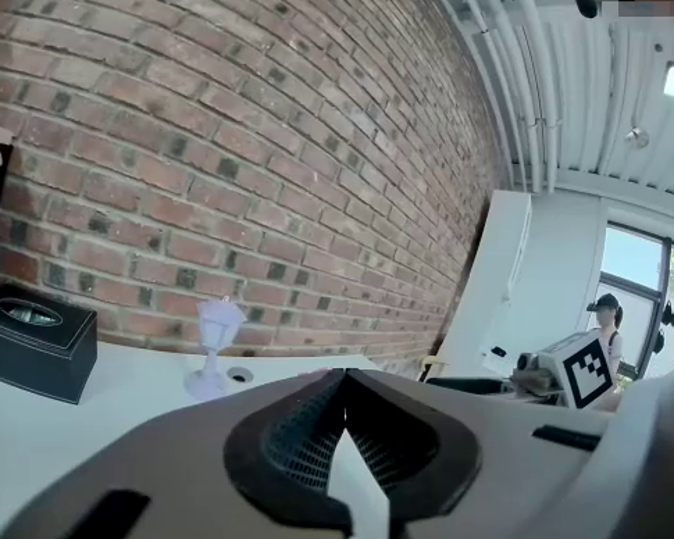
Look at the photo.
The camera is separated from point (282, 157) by 42.3 cm.
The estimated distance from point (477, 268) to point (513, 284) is 36.2 cm.
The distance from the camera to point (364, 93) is 48.8 cm.
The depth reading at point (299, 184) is 46.7 cm.
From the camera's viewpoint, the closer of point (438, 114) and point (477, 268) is point (438, 114).
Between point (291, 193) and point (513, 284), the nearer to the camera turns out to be point (291, 193).
